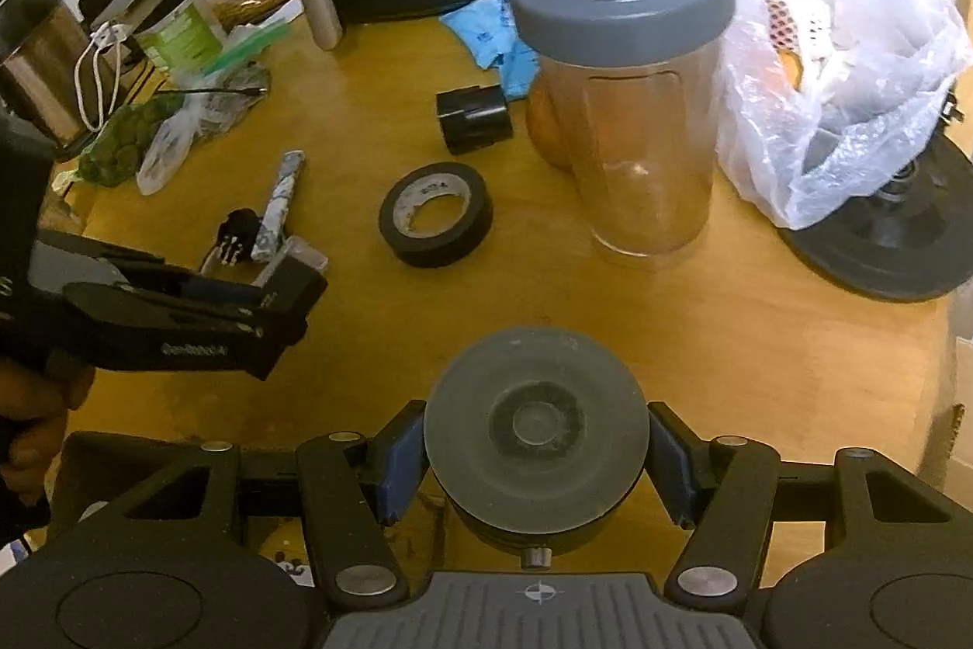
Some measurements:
Tell me how far it is between the grey round disc at (x=535, y=423) and the black tape roll at (x=440, y=248). Reply in plain English.
=> A string stretched from the grey round disc at (x=535, y=423) to the black tape roll at (x=440, y=248) would measure 0.233 m.
Do you think the black tape roll at (x=440, y=248) or the grey round disc at (x=535, y=423) is closer to the camera? Reply in plain English.
=> In the comparison between the black tape roll at (x=440, y=248) and the grey round disc at (x=535, y=423), the closer to the camera is the grey round disc.
Could you tell me the width of the black tape roll at (x=440, y=248)? Reply in plain English.
=> The real width of the black tape roll at (x=440, y=248) is roughly 0.070 m.
Determine the physical width of the grey round disc at (x=535, y=423). Reply in plain English.
=> Side to side, the width of the grey round disc at (x=535, y=423) is about 0.048 m.
